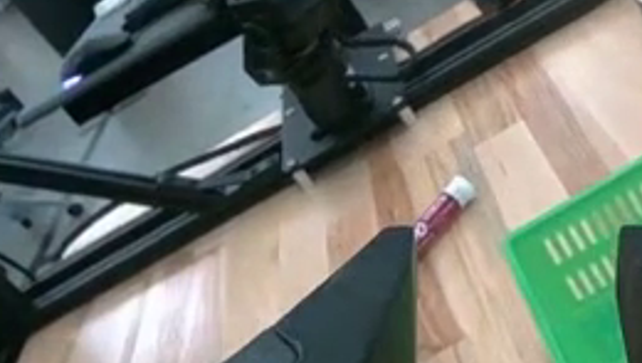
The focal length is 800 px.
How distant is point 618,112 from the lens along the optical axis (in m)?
0.52

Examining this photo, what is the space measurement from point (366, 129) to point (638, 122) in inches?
9.86

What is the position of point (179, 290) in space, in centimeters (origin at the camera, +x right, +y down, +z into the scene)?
(-11.4, 8.8, 69.5)

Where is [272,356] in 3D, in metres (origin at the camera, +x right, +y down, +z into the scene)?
(-0.004, 0.015, 0.072)

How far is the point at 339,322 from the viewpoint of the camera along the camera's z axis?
0.08 meters

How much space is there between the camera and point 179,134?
3.25 m

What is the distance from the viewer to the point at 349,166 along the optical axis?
68.8cm

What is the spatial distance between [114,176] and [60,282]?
0.14m

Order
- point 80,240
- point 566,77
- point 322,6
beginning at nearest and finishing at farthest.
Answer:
point 566,77, point 322,6, point 80,240

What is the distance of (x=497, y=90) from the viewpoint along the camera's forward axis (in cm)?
64.3

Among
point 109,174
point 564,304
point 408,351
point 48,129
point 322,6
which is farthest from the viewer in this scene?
point 48,129

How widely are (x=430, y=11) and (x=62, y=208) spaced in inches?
68.93

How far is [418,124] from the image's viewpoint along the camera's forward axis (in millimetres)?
677

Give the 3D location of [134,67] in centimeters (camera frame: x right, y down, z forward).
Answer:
(-26.1, -16.5, 118.6)

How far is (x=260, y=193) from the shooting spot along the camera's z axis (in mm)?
731

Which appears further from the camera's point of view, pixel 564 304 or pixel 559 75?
pixel 559 75

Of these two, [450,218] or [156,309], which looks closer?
[450,218]

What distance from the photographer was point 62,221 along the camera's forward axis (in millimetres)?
3438

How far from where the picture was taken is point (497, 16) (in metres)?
0.69

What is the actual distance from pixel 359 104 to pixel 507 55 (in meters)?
0.14

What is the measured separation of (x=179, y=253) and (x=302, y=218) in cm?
14.2

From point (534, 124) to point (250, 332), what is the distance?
0.821 ft

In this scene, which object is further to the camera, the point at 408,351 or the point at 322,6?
the point at 322,6
